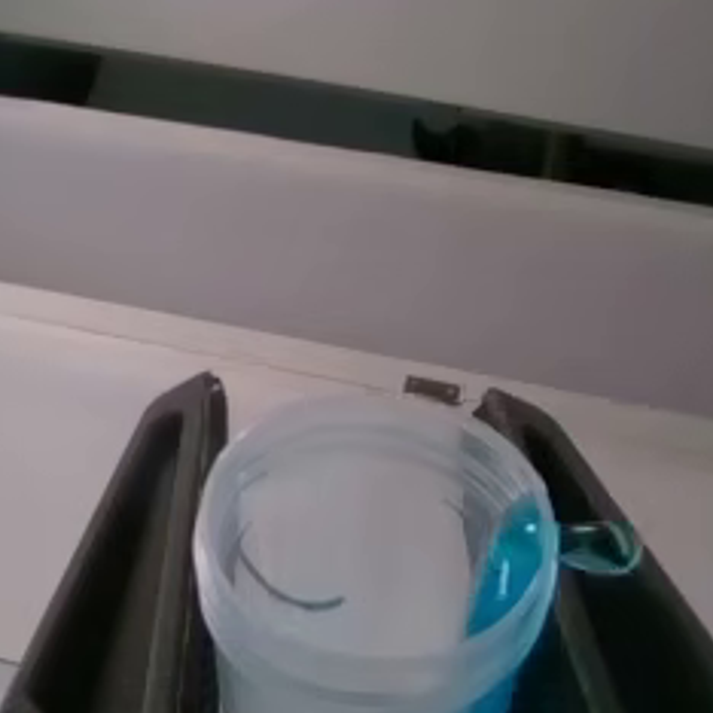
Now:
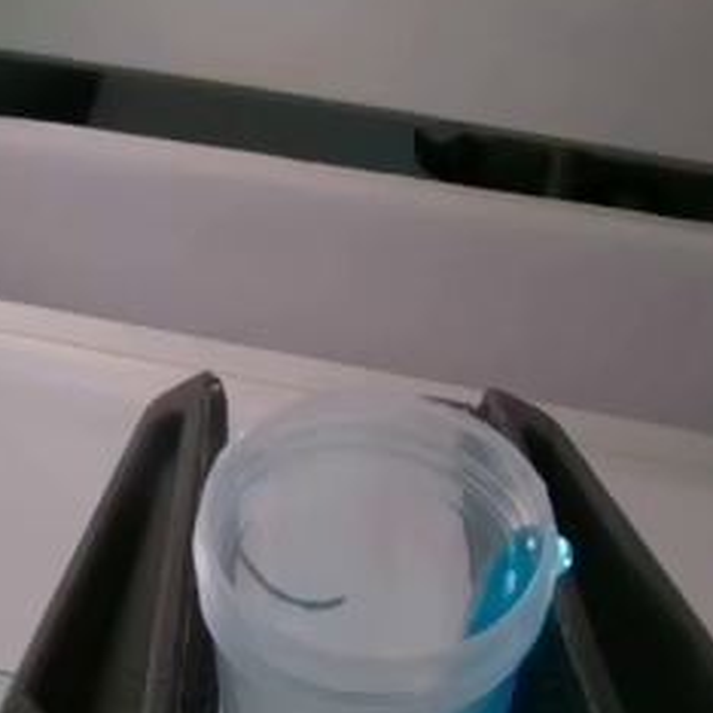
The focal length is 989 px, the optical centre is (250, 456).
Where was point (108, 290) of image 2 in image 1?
[97, 272]
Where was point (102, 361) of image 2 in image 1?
[95, 342]
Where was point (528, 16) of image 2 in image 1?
out of view
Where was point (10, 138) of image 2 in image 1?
out of view
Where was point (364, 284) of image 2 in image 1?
[355, 267]
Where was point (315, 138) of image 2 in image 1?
[309, 121]
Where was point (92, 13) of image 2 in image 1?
out of view
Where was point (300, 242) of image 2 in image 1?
[291, 223]
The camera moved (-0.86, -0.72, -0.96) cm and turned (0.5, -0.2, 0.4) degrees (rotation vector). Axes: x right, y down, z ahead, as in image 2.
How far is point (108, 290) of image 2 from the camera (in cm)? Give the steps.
In image 1: (97, 272)
Lens distortion: small
Without the rotation = (97, 272) rotated by (-0.5, 0.2, -0.4) degrees = (100, 282)
Disparity in x = 100 - 108 = -8 px, too small to triangulate
Depth by eye ≈ 111.8 cm
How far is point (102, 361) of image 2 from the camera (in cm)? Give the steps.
In image 1: (95, 342)
Lens distortion: small
Without the rotation = (95, 342) rotated by (-0.5, 0.2, -0.4) degrees = (98, 352)
Disparity in y = 352 - 361 = -9 px, too small to triangulate
Depth by eye ≈ 84.8 cm
